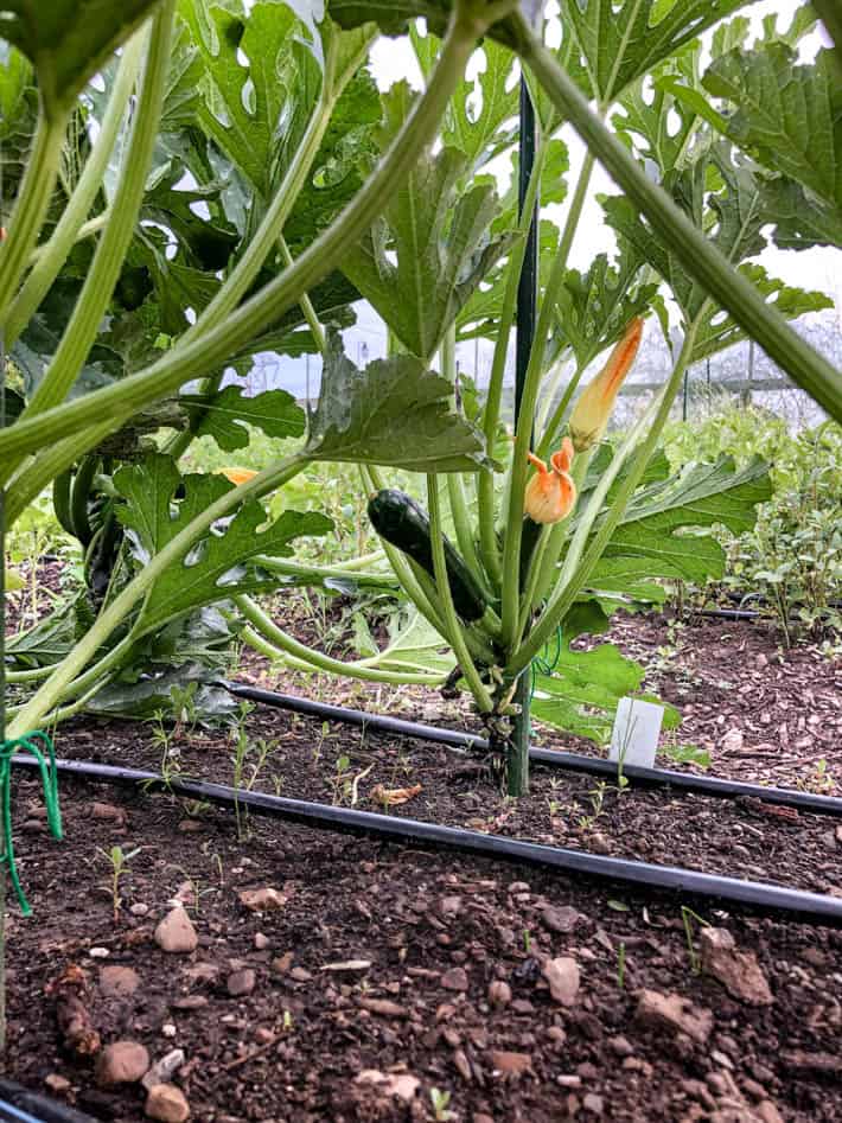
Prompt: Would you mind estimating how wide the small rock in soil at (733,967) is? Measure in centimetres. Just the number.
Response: 3.8

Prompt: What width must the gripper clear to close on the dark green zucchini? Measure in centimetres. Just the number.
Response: 4.2

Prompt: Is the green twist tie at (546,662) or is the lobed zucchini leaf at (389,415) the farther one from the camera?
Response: green twist tie

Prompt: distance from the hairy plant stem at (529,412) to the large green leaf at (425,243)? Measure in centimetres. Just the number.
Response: 21.5

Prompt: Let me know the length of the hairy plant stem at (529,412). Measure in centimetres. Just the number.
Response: 49.5

